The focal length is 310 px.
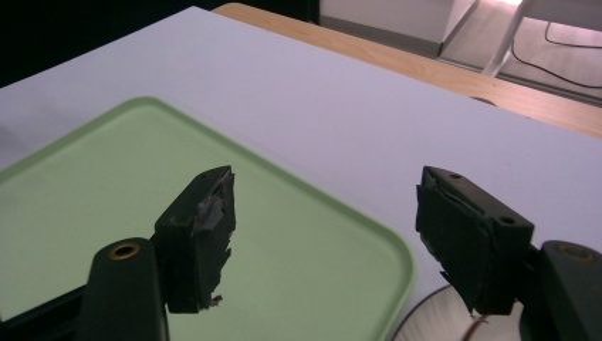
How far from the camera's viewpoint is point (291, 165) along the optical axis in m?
0.314

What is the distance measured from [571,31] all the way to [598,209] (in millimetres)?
2127

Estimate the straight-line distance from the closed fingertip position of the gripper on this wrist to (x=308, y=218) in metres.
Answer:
0.159

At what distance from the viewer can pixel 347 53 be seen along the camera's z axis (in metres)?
0.498

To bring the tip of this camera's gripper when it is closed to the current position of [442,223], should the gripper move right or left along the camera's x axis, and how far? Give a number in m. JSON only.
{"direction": "right", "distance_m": 0.031}

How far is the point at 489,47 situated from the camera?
168.7cm

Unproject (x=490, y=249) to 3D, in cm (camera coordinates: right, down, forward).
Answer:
(4.3, 1.7, 6.8)

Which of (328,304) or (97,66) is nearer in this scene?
(328,304)

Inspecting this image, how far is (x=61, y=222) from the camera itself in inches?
10.97

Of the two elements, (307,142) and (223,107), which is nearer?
(307,142)

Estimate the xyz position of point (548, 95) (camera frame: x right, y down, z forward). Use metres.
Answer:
(0.329, -0.100, 0.403)

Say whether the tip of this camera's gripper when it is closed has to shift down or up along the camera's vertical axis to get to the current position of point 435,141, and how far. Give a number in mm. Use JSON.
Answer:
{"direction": "up", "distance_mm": 40}

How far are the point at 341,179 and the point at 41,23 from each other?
98.3 centimetres

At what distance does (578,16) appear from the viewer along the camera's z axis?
4.068 feet

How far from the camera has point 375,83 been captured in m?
0.402

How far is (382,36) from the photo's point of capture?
69.37 inches

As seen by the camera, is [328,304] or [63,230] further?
[63,230]

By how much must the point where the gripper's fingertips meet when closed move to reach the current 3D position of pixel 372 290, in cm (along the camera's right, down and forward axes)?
(4.5, 7.9, 11.4)

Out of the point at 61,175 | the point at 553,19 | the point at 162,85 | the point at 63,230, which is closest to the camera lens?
the point at 63,230

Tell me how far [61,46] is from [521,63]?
1.950 metres

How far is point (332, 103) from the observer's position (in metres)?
0.377

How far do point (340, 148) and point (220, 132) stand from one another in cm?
12.9

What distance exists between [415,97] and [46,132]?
0.448 m

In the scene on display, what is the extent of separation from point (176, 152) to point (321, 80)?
208 mm

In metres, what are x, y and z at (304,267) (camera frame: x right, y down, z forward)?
(0.004, 0.075, 0.239)

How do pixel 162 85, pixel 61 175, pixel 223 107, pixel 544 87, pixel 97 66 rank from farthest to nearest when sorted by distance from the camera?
pixel 544 87, pixel 97 66, pixel 162 85, pixel 223 107, pixel 61 175

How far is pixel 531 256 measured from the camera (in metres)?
0.068
